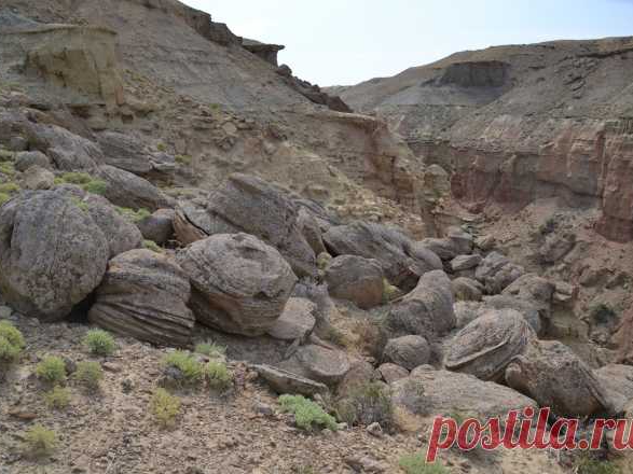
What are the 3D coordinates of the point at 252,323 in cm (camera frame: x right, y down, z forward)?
(-103, 141, 861)

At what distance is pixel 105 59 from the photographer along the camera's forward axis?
20.2m

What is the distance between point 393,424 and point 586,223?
34.4 meters

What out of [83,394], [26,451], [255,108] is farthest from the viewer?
[255,108]

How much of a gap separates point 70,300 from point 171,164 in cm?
1228

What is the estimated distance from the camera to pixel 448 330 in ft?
45.3

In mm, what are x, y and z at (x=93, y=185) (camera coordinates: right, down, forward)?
(-5279, -1211, 12502)

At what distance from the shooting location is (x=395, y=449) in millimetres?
6637

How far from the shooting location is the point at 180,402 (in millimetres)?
6232

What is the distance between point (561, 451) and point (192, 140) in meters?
18.5

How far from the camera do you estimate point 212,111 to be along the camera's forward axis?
2410cm

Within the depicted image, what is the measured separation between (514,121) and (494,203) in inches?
408

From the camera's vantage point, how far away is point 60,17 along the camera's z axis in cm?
2439

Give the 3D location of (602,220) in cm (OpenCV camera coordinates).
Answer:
(1872, -110, 3531)

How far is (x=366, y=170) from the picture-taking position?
91.4 ft

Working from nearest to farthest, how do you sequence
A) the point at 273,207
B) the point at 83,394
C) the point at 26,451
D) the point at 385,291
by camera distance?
the point at 26,451, the point at 83,394, the point at 273,207, the point at 385,291

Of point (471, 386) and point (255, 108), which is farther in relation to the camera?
point (255, 108)

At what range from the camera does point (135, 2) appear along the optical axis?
1106 inches

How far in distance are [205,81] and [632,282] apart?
85.4 ft

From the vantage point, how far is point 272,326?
912cm

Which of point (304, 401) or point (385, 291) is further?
point (385, 291)

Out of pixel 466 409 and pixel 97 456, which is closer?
pixel 97 456

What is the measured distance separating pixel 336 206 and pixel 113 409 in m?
17.8
